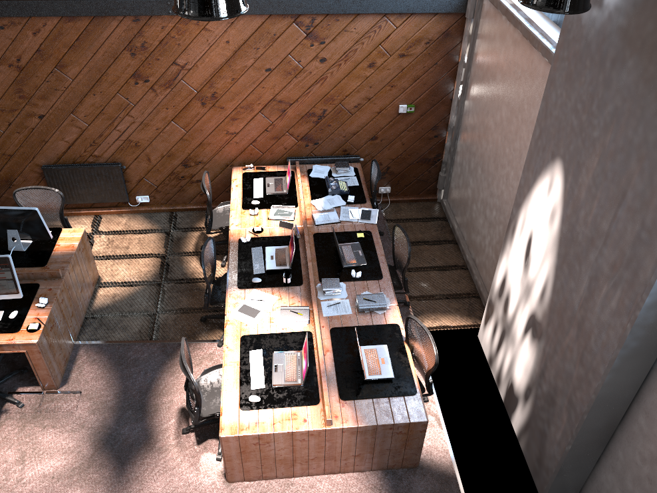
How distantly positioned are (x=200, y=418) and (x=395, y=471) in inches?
76.4

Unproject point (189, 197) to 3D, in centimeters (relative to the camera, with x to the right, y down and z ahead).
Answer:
(-196, -69, 831)

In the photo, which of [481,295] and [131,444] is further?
[481,295]

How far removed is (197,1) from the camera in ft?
10.9

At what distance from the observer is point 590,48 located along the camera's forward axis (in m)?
3.97

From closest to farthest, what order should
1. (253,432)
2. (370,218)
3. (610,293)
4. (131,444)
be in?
(610,293), (253,432), (131,444), (370,218)

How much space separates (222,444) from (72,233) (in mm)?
3326

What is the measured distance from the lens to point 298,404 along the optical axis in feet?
16.6

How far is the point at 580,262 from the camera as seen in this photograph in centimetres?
424

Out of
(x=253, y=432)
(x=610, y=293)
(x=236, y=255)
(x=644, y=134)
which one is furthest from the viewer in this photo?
(x=236, y=255)

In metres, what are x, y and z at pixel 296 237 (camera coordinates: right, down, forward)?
(-0.37, -0.10, 6.79)

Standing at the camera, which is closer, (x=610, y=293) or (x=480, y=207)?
(x=610, y=293)

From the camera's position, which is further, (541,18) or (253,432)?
(541,18)

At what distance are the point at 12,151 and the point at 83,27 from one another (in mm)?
2008

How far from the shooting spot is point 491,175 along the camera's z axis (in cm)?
676

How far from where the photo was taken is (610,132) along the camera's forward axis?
12.4ft

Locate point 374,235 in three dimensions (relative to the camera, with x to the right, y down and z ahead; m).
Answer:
(0.54, -0.13, 6.87)

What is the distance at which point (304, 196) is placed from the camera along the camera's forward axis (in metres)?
7.44

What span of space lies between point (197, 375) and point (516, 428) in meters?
3.21

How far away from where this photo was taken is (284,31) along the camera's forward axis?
22.9 ft

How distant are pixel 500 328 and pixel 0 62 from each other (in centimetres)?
635

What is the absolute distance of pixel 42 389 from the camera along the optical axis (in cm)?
597

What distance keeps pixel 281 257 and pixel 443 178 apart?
3074 mm
